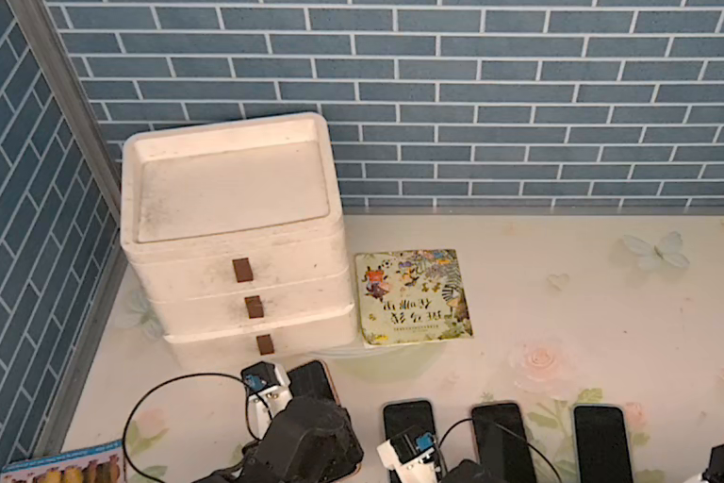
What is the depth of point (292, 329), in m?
0.990
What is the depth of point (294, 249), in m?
0.882
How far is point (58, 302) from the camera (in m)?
1.056
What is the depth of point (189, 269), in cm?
86.8
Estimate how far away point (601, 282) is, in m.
1.141
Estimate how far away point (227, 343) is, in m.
0.979
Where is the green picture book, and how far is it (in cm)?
(413, 295), 111.4 cm
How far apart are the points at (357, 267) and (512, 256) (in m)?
0.262
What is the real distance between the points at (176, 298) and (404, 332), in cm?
33.4
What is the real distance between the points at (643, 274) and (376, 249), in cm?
44.6
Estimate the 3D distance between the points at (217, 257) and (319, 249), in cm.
12.6
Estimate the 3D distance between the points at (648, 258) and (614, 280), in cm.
7.9
